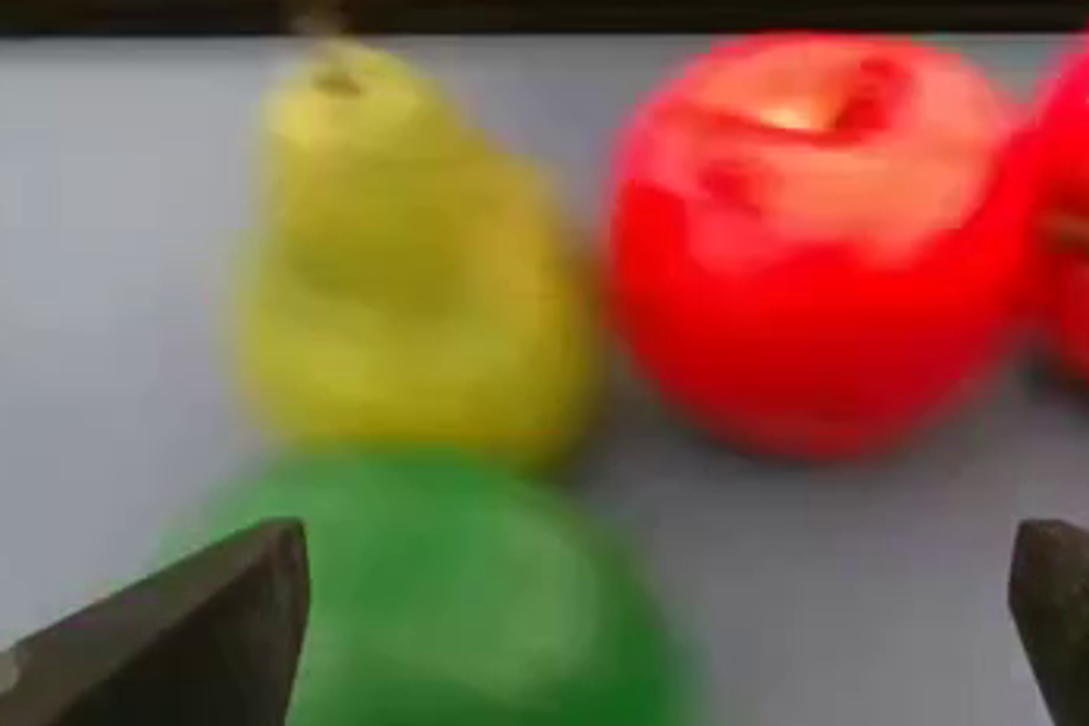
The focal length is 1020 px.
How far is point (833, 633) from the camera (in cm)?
18.2
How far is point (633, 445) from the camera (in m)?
0.22
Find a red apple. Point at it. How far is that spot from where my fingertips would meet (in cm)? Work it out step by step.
Where the fingertips would meet: pixel (662, 578), depth ~ 11.0 cm
Red apple: pixel (821, 236), depth ~ 16.1 cm
Forward = object depth - fingertip depth = 16.1 - 11.0 = 5.1 cm
Right of the fingertips ~ 3.0 cm
Down from the fingertips ~ -4.5 cm
Total distance = sqrt(forward**2 + right**2 + down**2) = sqrt(5.1**2 + 3.0**2 + (-4.5)**2) = 7.4 cm
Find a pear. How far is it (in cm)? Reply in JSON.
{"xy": [411, 339], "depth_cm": 17.3}
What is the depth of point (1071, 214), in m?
0.18
